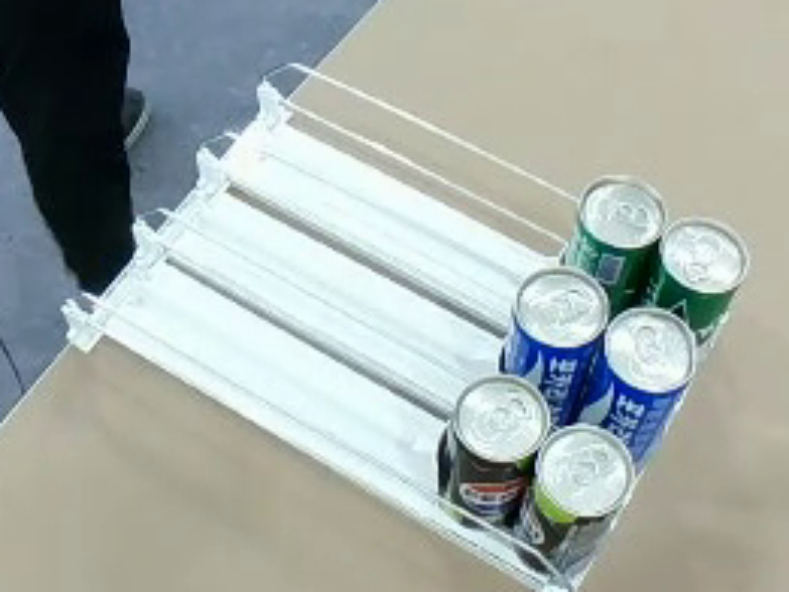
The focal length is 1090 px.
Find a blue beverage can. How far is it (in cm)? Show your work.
Pixel: (557, 303)
Edge pixels: (535, 389), (575, 268)
Apparent size = sqrt((575 - 535)^2 + (389 - 268)^2) = 127 px
True size ≈ 7.1 cm
Distance from the camera = focal length * true size / apparent size = 1090 * 7.1 / 127 = 60.9 cm
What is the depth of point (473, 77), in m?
0.834
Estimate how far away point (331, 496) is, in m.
0.683
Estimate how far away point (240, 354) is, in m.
0.724
